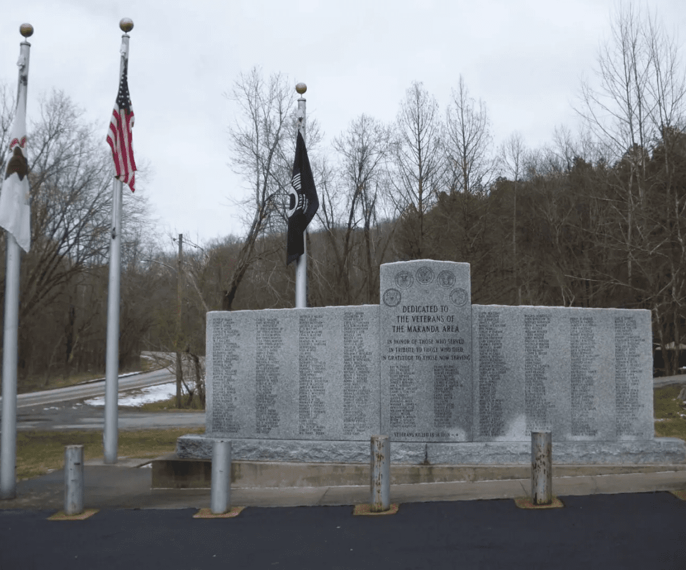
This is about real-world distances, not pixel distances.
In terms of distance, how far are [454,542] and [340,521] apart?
1.61 metres

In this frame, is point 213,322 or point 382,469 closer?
point 382,469

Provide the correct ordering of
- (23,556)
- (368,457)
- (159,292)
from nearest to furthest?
(23,556) → (368,457) → (159,292)

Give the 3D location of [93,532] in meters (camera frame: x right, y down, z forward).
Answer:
(-2.83, 2.80, 8.10)

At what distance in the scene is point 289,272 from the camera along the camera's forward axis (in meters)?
34.0

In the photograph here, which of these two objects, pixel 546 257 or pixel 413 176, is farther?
pixel 546 257

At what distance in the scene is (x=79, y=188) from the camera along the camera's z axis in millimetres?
36656

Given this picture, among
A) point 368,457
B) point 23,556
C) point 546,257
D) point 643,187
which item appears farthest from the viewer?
point 546,257

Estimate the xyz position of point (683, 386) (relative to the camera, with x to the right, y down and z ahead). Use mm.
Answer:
(9515, 2845, 20000)

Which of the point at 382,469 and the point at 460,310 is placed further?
the point at 460,310

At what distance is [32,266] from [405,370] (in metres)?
34.1

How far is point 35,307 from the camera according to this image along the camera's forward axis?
38875mm

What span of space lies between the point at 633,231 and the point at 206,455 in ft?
90.6

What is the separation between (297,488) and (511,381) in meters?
3.49

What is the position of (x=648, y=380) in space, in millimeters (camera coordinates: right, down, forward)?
(4520, 1416, 10570)

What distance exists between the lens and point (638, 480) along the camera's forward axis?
9.48m

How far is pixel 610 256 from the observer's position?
3675cm

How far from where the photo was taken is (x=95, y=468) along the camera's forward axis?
1301 cm

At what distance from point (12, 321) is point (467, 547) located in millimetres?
7193

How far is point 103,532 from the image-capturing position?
805 centimetres

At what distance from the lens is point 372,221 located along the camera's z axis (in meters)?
34.6

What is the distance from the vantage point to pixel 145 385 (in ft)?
148

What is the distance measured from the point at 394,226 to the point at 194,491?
24341mm
